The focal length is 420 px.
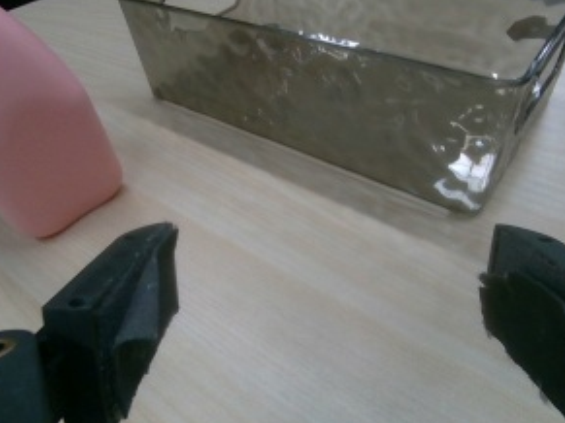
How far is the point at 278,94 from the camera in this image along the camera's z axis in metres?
0.242

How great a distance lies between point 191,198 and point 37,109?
88 millimetres

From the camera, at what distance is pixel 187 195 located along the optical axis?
0.249m

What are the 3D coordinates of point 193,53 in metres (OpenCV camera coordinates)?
(-0.056, -0.099, 0.265)

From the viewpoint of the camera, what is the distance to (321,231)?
0.722ft

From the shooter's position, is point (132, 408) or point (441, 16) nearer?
point (132, 408)

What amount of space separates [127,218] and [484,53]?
0.888 ft

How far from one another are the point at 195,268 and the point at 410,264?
0.105 m

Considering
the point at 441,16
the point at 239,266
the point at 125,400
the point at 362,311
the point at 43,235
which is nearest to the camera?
the point at 125,400

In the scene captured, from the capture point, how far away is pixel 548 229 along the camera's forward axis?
8.15 inches

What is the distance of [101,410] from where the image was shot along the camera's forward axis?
0.066 m

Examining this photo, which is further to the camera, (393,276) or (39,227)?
(39,227)

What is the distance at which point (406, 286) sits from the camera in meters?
0.192

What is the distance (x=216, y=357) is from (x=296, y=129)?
0.457 feet

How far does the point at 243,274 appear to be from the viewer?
0.673ft

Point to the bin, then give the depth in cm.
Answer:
[346,80], 20.5 cm

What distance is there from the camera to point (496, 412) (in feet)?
0.493

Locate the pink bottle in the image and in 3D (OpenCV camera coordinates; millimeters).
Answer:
(6, 121), at (-122, -40, 189)

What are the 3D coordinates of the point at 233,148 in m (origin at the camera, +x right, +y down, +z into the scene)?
(-0.032, -0.041, 0.278)
